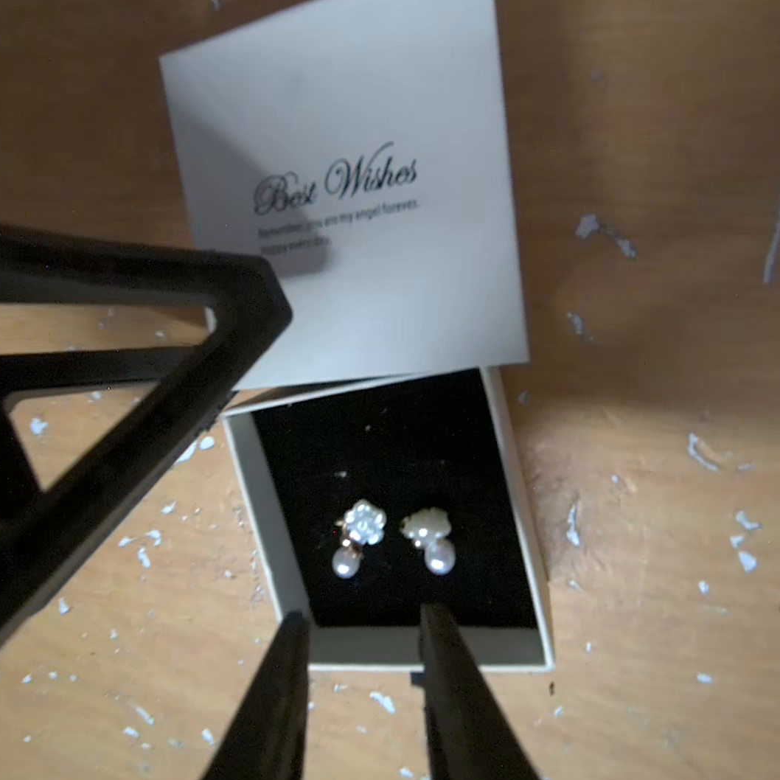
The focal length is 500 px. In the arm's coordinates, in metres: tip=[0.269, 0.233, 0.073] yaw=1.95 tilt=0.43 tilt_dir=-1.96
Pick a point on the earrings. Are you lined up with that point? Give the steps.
Earrings: at (361, 522)
Where the gripper would land: (404, 519)
Offset right in the image ≈ -0.013 m
Offset up in the image ≈ -0.002 m
Image right, in the arm's axes = (cos(yaw), sin(yaw)) = (cos(1.95), sin(1.95)) = (-0.370, 0.929)
Image up, in the arm's axes = (-sin(yaw), cos(yaw)) = (-0.929, -0.370)
Move = offset right × image right + offset up × image up = -0.013 × (-0.370, 0.929) + (-0.002) × (-0.929, -0.370) = (0.007, -0.011) m
Target = tip + move = (0.269, 0.233) + (0.007, -0.011) = (0.276, 0.222) m
Length of the move = √(0.007² + (-0.011)²) = 0.013 m
Lined up (within 0.02 m)? 0.013 < 0.02, so yes
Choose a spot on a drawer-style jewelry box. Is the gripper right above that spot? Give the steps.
Drawer-style jewelry box: at (388, 455)
Where the gripper would land: (404, 519)
Offset right in the image ≈ -0.005 m
Offset up in the image ≈ 0.017 m
Image right, in the arm's axes = (cos(yaw), sin(yaw)) = (cos(1.95), sin(1.95)) = (-0.370, 0.929)
Image up, in the arm's axes = (-sin(yaw), cos(yaw)) = (-0.929, -0.370)
Move = offset right × image right + offset up × image up = -0.005 × (-0.370, 0.929) + 0.017 × (-0.929, -0.370) = (-0.014, -0.011) m
Target = tip + move = (0.269, 0.233) + (-0.014, -0.011) = (0.255, 0.222) m
Length of the move = √((-0.014)² + (-0.011)²) = 0.018 m
Lined up (within 0.02 m)? 0.018 < 0.02, so yes
